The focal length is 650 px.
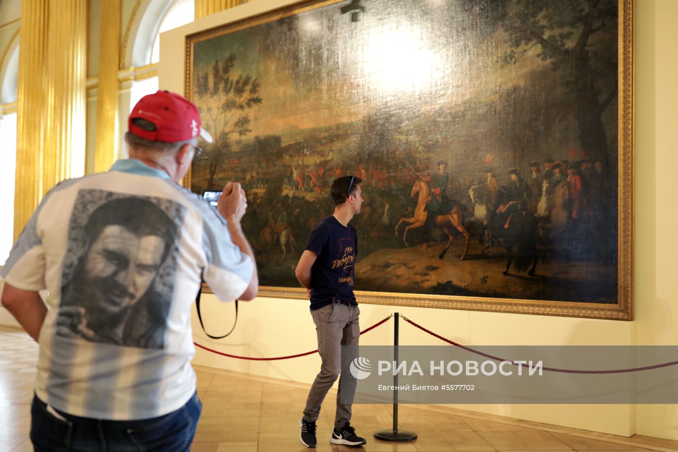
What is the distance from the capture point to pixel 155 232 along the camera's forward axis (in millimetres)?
1911

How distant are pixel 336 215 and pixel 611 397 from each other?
10.7ft

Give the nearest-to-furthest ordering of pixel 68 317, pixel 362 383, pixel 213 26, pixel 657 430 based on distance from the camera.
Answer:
pixel 68 317 → pixel 657 430 → pixel 362 383 → pixel 213 26

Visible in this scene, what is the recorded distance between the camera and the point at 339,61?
29.1 feet

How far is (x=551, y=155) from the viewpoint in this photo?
6797mm

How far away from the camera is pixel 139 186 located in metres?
1.95

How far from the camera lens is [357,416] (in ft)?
23.0

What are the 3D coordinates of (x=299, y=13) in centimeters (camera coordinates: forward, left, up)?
(940, 58, 307)

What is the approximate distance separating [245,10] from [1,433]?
22.2ft

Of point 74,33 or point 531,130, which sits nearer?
point 531,130

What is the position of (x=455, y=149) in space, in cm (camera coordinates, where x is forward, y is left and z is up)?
(756, -136, 89)

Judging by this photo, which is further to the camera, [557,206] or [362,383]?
[362,383]

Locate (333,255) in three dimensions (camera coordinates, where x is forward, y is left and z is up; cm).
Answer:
(553, 5, -25)

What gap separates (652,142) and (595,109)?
634 mm

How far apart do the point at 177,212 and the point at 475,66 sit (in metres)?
6.15

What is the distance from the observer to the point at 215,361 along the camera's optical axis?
10.1 m

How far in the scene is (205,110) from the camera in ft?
34.8

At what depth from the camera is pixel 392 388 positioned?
8.03m

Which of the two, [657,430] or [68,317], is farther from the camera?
[657,430]

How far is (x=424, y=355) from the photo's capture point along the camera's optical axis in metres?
7.63

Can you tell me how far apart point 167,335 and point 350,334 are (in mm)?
3942

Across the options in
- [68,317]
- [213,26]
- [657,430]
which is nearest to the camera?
[68,317]

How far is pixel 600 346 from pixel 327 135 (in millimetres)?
4414
